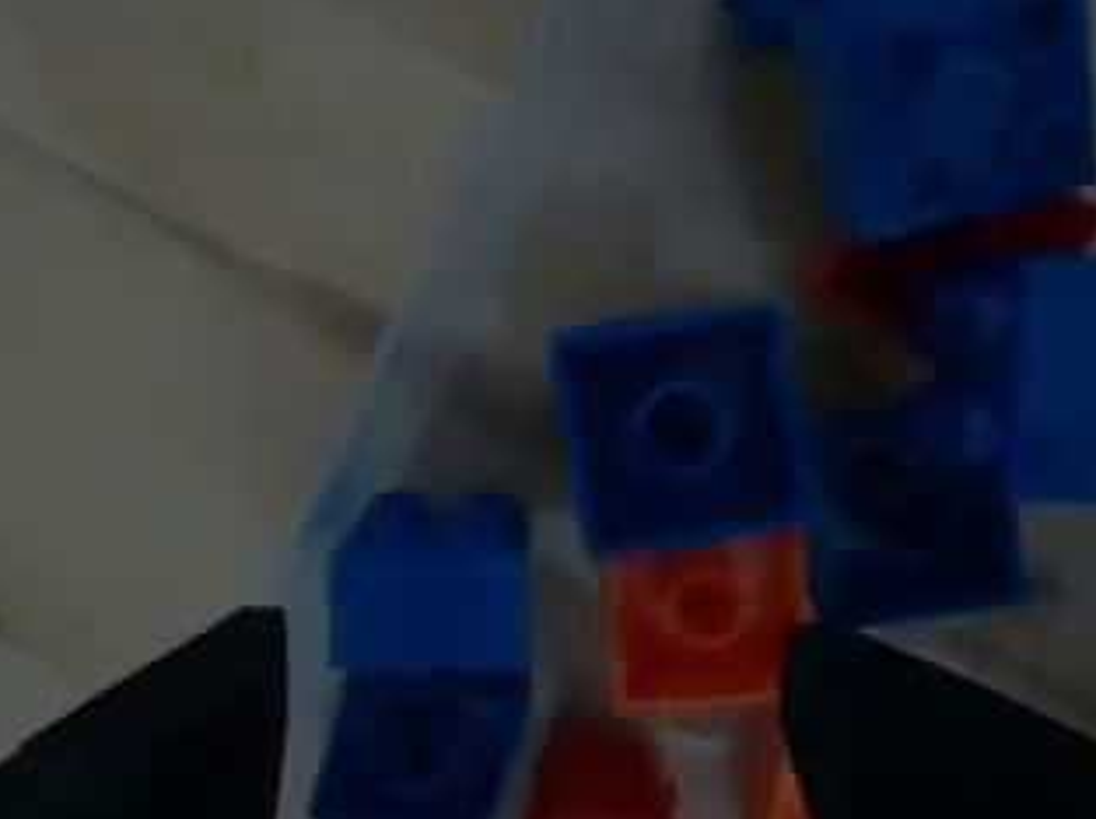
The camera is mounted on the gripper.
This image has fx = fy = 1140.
Moving a pointer rightward across the image, is the larger blue block at (425, 568) reached after the small blue block at (677, 383)?
[a] no
[b] yes
-> a
Printing this photo line by line beginning at the top, would the larger blue block at (425, 568) start printing earlier than the small blue block at (677, 383)?
[a] yes
[b] no
-> b
Should a gripper that must stay clear of the small blue block at (677, 383) avoid moving left from the larger blue block at (425, 568), as seen by the camera?
[a] no
[b] yes
-> a
Reading the image from its top edge downward, does the small blue block at (677, 383) come after the larger blue block at (425, 568)?
[a] no
[b] yes
-> a
